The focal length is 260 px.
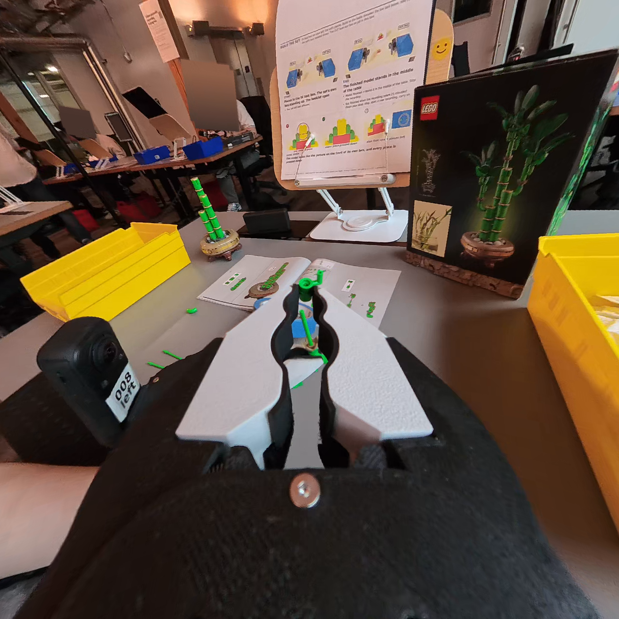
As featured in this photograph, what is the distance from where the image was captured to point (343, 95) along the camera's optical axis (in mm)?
471

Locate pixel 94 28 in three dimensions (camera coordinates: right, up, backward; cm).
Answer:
(-404.2, 527.7, -487.8)

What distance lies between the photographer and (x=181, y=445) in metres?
0.062

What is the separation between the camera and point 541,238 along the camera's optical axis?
307 mm

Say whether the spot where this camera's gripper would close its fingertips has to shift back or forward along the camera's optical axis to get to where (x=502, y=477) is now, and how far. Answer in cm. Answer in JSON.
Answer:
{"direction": "back", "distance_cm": 9.8}

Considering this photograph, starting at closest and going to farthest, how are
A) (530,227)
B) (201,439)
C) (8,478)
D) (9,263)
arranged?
1. (201,439)
2. (8,478)
3. (530,227)
4. (9,263)

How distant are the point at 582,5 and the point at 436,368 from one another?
4.269 m

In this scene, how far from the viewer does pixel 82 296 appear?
50.1cm

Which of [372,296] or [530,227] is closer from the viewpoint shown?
[530,227]

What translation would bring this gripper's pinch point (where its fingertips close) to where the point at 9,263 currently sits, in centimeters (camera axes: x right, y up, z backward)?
(-151.1, 22.0, -115.6)

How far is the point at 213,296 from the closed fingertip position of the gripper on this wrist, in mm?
443

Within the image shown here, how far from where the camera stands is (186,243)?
0.808 meters

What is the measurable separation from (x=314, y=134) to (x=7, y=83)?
26.765 ft

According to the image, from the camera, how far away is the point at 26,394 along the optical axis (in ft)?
1.353

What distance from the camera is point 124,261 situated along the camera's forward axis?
549mm

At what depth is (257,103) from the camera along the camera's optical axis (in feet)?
8.963

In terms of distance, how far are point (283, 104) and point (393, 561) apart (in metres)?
0.676

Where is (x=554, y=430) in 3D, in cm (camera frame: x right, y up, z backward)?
(23.4, -11.5, -24.8)

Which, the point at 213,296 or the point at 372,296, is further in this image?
the point at 213,296

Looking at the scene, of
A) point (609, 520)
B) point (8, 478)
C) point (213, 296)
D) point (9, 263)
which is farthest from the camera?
point (9, 263)

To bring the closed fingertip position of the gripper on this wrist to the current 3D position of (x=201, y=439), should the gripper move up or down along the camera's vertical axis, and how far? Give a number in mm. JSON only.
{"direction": "down", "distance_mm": 45}

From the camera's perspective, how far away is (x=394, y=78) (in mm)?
424

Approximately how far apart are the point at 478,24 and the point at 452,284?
163.84 inches

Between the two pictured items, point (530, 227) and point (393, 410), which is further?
point (530, 227)

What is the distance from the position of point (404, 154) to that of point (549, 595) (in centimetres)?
53.1

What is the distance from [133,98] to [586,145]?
2868 millimetres

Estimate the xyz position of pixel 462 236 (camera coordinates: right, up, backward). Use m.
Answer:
(0.228, 0.109, -0.388)
